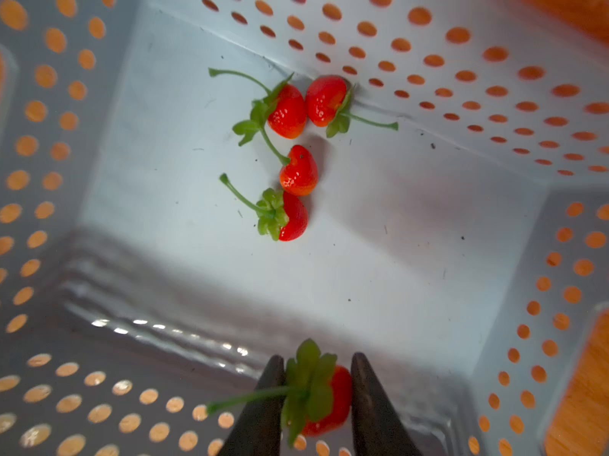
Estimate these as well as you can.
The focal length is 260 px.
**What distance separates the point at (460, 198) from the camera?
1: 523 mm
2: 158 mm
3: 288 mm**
2

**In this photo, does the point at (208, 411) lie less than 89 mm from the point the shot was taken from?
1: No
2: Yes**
1

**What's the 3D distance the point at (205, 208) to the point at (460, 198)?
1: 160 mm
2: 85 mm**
1

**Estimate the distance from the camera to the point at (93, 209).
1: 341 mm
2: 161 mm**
2

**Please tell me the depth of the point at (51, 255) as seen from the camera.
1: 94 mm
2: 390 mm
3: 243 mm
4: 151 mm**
4

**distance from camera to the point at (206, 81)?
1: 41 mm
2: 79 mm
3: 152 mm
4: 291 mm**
3

